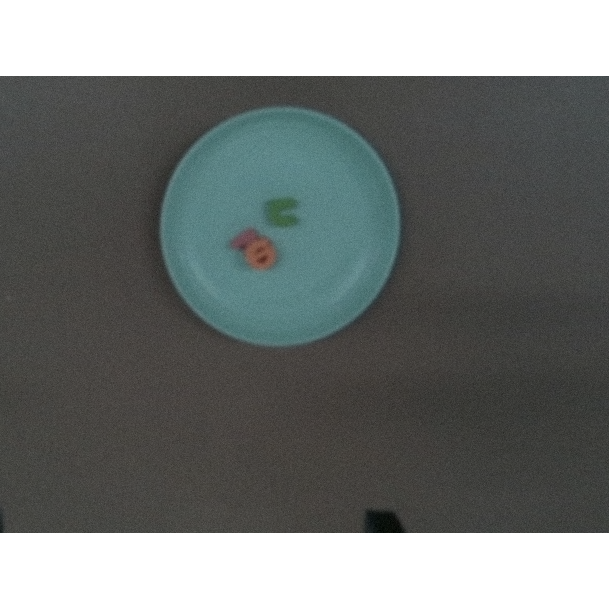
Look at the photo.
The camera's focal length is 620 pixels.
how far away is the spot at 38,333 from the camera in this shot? Depth: 21 inches.
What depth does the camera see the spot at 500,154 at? That's 21 inches.
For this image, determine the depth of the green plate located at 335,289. About 21 inches.
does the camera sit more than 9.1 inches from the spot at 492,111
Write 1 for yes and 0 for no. 1
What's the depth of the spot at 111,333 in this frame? It's roughly 21 inches from the lens.
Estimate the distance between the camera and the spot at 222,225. 21 inches from the camera.
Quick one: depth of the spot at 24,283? Roughly 21 inches from the viewpoint.
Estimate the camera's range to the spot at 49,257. That's 20 inches.
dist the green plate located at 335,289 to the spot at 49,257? Close to 10 inches.
